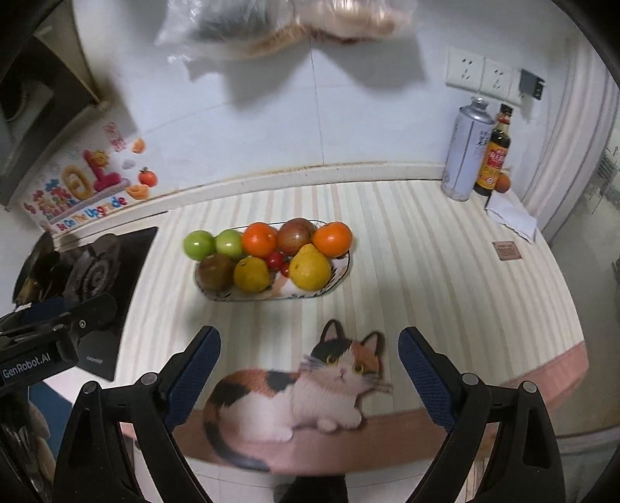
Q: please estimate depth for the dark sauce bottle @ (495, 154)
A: The dark sauce bottle @ (495, 154) sits about 37.4 centimetres away.
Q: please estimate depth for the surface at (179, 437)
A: The surface at (179, 437) sits about 26.1 centimetres away.
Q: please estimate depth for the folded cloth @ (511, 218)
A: The folded cloth @ (511, 218) sits about 40.3 centimetres away.
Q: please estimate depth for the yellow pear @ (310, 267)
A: The yellow pear @ (310, 267) sits about 34.0 centimetres away.
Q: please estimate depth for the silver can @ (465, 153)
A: The silver can @ (465, 153) sits about 37.3 centimetres away.
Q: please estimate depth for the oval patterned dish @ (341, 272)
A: The oval patterned dish @ (341, 272) sits about 37.2 centimetres away.
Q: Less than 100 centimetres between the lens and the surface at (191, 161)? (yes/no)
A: yes
